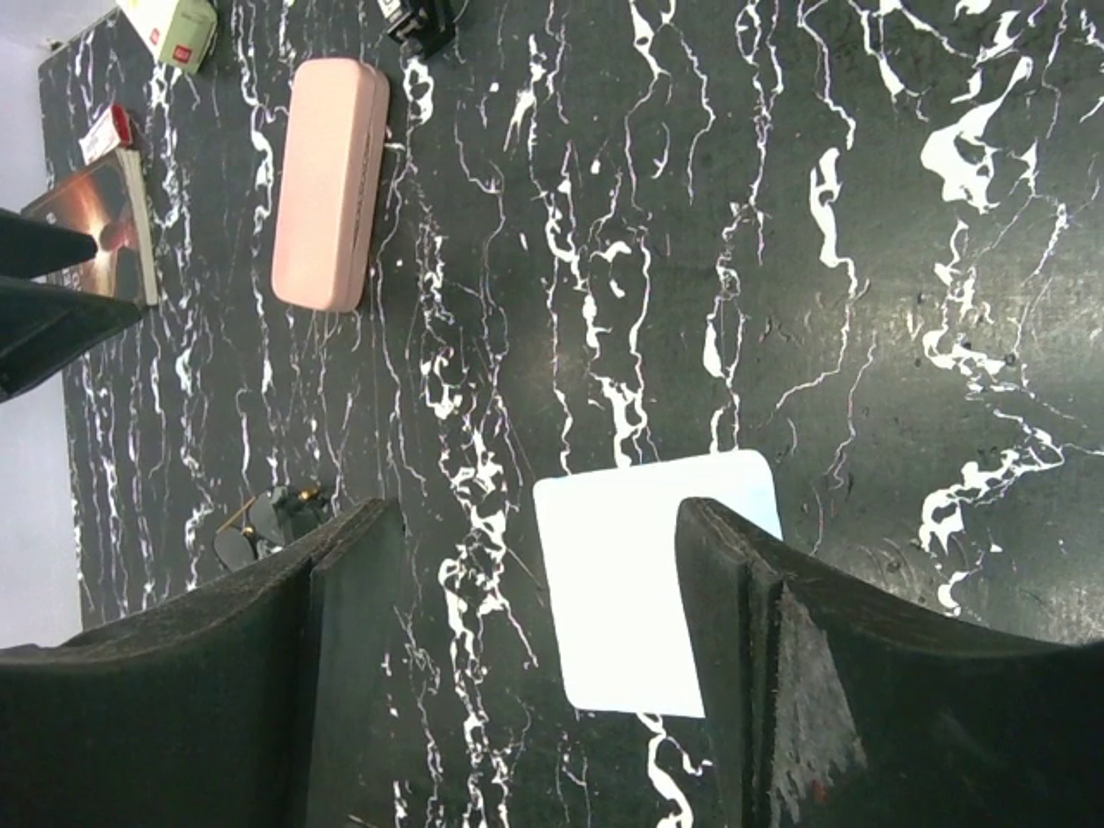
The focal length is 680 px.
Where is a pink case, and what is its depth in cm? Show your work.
Position in the image: (338, 95)
Endpoints: (315, 307), (344, 59)
Span in the image = √((344 - 315)² + (307 - 59)²) = 250 px
Actual span ≈ 16.0 cm
Depth = focal length · actual span / span in the image = 680 · 16.0 / 250 = 43.5 cm
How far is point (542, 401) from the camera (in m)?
0.40
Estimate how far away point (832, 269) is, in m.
0.30
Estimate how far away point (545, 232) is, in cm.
38.9
